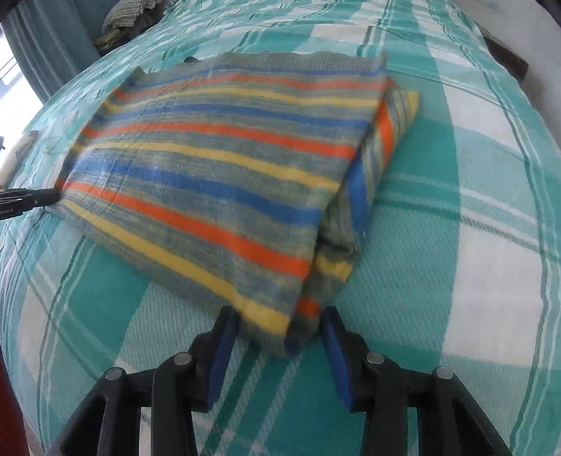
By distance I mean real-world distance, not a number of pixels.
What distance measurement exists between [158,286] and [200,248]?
0.033 metres

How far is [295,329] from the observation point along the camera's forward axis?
100mm

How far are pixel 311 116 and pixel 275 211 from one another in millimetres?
83

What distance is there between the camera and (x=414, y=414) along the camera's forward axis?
0.073m

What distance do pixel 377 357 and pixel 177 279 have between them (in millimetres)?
104

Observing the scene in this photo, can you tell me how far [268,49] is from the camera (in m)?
0.233

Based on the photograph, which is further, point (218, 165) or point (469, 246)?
point (218, 165)

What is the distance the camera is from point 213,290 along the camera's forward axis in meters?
0.113

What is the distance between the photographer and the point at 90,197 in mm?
167

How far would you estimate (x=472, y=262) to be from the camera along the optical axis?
9.7 centimetres

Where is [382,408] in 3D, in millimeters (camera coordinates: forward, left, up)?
(47, -29, -49)

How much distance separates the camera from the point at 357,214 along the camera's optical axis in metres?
0.117

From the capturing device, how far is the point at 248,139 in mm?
157

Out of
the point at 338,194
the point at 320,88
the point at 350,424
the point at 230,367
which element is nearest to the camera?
the point at 350,424

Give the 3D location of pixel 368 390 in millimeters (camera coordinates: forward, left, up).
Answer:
(59, -28, -50)

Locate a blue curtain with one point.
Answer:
(52, 37)

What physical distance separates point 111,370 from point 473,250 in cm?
17.4

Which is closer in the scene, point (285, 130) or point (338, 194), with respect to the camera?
point (338, 194)
